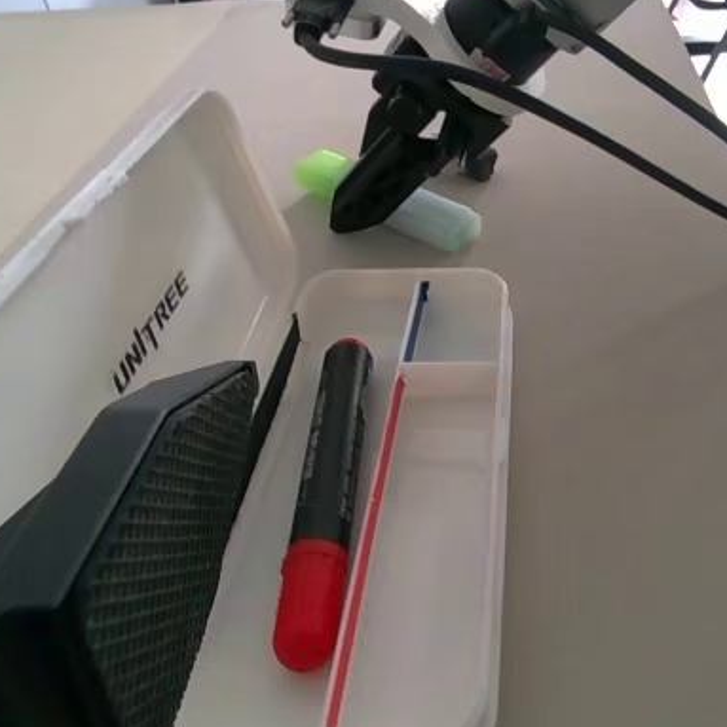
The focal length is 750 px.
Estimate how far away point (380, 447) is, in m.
0.24
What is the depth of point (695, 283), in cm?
30.8
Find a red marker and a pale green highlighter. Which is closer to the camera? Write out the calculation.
Red marker: at (314, 568), depth ≈ 19.8 cm
Pale green highlighter: at (431, 219), depth ≈ 34.4 cm
Depths: 19.8 < 34.4
Answer: red marker
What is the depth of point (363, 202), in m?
0.34
